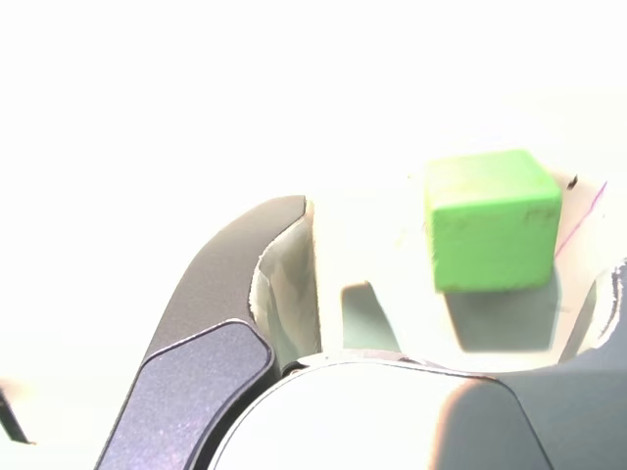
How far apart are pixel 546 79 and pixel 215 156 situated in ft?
0.458

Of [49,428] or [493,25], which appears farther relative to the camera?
[49,428]

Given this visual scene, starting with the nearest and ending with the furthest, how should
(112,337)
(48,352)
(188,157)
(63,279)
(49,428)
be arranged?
(188,157), (63,279), (112,337), (48,352), (49,428)

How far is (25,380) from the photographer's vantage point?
310mm

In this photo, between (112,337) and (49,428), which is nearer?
(112,337)

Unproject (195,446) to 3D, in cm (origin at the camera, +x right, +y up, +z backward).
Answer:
(-1.7, -3.1, -5.6)

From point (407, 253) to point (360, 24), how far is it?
4.10 inches

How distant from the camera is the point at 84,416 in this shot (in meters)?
0.328

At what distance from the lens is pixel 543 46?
13.5 centimetres

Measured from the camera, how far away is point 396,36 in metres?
0.142

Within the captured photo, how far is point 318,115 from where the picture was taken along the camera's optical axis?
162 millimetres

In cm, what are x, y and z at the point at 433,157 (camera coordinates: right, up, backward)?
(5.2, 3.3, -16.1)

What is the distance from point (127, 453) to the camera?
0.057 m

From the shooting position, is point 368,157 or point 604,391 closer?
point 604,391

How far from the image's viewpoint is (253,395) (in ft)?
0.210

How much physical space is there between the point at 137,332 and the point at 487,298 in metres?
0.218

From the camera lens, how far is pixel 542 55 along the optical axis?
137mm

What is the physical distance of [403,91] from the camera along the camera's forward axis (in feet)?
0.496

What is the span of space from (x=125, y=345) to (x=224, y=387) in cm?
23.7

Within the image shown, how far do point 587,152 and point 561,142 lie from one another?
0.012 metres

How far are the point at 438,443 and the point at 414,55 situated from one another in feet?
0.446

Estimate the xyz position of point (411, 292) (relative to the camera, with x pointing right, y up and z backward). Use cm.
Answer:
(5.3, -3.0, -20.2)

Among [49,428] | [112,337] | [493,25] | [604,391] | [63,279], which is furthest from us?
[49,428]
